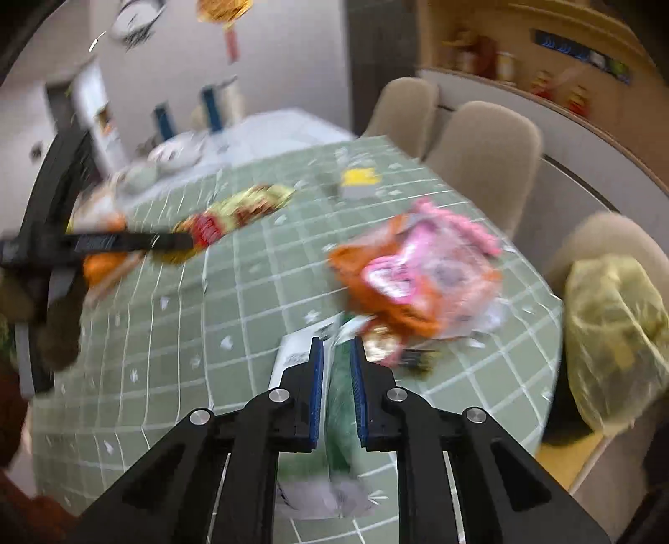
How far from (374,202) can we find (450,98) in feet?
3.252

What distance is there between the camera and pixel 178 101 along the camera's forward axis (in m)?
1.218

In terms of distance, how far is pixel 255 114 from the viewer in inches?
61.34

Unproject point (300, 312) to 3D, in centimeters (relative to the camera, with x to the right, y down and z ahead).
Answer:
(-3.8, 3.4, 28.0)

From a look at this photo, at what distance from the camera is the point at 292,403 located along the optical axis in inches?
2.97

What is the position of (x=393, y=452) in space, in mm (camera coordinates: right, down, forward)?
(49, 145, 180)

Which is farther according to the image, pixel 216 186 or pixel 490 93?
pixel 490 93

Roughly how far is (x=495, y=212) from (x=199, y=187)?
2.990ft

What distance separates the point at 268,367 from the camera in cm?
24.0

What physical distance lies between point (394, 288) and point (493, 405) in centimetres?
15.3

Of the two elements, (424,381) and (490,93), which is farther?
(490,93)

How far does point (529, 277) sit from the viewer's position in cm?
28.2

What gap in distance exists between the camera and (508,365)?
21.4cm

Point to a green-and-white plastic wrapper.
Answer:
(341, 402)

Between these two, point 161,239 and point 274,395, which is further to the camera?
point 161,239

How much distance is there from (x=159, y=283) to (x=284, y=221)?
21.9cm

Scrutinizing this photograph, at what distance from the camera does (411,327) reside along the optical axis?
211 mm

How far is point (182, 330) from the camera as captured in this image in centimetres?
27.2
